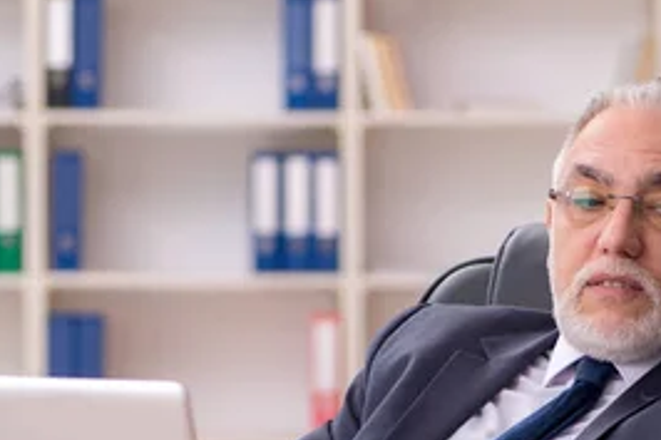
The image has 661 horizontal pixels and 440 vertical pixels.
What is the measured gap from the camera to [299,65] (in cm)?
525

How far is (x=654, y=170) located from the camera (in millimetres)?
2381

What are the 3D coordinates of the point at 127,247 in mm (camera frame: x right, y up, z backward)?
(-529, -72, -5531)

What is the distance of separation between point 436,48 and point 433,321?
3.01m

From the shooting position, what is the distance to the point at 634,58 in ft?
17.3

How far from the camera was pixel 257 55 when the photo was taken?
554 centimetres

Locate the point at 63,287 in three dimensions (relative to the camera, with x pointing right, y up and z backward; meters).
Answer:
(-0.67, -0.17, -5.30)

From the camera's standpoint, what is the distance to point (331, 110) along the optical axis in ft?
17.3

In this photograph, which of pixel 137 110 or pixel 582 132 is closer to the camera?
pixel 582 132

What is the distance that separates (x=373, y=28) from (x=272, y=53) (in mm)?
276

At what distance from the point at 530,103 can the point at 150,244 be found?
1059 mm

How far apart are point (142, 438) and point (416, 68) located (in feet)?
13.2

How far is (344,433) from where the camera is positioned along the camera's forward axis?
249 cm

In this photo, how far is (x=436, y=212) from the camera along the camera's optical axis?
18.1 feet

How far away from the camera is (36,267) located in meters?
5.26

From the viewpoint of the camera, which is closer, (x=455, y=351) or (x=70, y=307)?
(x=455, y=351)

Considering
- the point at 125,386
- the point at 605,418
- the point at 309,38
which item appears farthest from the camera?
the point at 309,38

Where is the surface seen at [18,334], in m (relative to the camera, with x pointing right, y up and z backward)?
(-0.82, -0.30, -5.57)

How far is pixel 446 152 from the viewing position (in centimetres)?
550

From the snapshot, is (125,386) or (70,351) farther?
(70,351)

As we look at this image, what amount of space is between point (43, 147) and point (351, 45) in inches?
31.7

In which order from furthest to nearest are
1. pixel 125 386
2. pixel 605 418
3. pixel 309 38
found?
1. pixel 309 38
2. pixel 605 418
3. pixel 125 386

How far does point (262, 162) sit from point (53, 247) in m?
0.58
